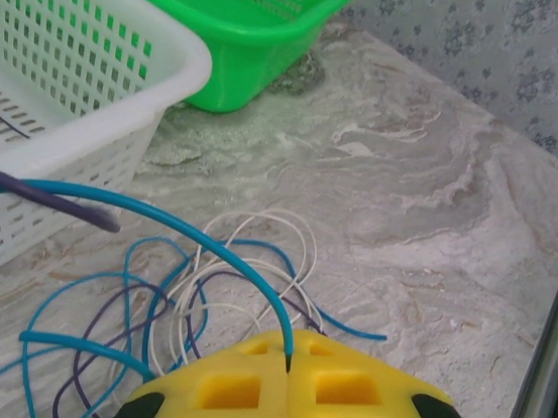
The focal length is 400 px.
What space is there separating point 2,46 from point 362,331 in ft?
1.045

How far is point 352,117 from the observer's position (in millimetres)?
397

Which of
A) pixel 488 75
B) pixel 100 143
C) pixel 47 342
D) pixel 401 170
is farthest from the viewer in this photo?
pixel 488 75

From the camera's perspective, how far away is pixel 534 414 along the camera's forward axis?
241 millimetres

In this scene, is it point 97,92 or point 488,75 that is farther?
point 488,75

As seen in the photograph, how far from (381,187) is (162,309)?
0.207 metres

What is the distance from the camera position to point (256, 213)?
28.5cm

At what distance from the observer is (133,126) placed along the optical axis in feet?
0.528

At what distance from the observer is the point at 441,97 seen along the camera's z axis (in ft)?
1.561

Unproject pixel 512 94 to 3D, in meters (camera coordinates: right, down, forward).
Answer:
(0.313, -0.155, 0.523)

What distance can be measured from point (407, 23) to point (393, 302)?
1.527 feet

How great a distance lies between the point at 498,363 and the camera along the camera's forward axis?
25.8 centimetres

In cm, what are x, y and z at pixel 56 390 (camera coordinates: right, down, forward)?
(-10.4, 8.5, 18.4)

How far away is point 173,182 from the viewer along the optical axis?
0.923 feet

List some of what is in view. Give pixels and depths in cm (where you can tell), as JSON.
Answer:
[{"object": "white cable", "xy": [279, 220]}, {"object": "table", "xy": [438, 183], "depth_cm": 36.5}, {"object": "blurred purple strand", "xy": [39, 193]}, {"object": "green basket", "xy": [287, 12], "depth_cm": 45.7}, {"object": "blue cable", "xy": [211, 243]}, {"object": "white basket", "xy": [105, 58], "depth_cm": 23.7}]

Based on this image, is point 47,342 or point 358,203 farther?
point 358,203

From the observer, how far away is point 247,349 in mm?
80

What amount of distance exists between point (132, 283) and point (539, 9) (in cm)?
54.1
